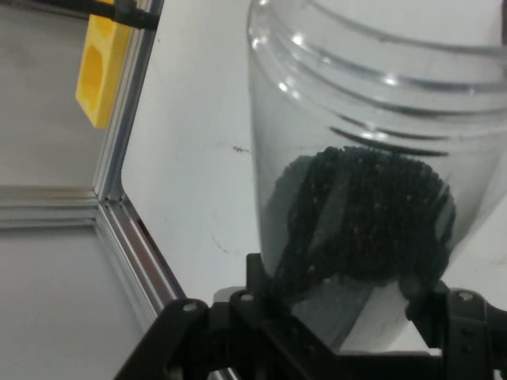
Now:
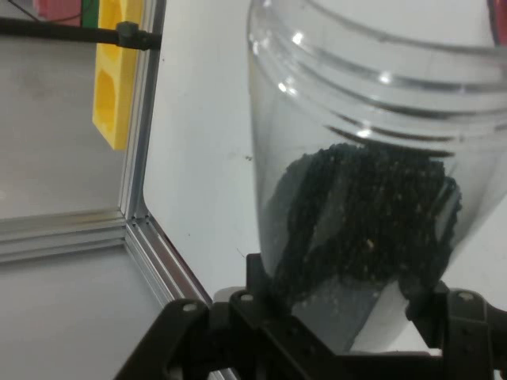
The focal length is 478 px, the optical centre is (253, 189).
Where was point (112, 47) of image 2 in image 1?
[106, 23]
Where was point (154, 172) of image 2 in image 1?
[136, 155]
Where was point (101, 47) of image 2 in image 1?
[94, 21]
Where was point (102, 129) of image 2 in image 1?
[85, 105]
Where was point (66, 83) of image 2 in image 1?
[50, 55]
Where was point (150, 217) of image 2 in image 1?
[124, 200]
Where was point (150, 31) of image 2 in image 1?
[148, 10]
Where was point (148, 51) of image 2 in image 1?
[142, 31]
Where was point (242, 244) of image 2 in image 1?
[220, 235]
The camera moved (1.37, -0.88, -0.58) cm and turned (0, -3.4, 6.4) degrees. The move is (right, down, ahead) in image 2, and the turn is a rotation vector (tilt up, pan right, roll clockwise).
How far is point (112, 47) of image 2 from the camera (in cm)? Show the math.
Match in image 1: (106, 23)
Lens distortion: small
Corrected for the turn = (106, 23) rotated by (0, 3.4, -6.4) degrees = (119, 41)
Parallax in x = 119 − 112 = 7 px, too small to triangulate
Depth ≈ 87.3 cm
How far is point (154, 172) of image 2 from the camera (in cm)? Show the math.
Match in image 1: (136, 155)
Lens distortion: small
Corrected for the turn = (136, 155) rotated by (0, 3.4, -6.4) degrees = (163, 167)
Parallax in x = 163 − 154 = 9 px, too small to triangulate
Depth ≈ 74.2 cm
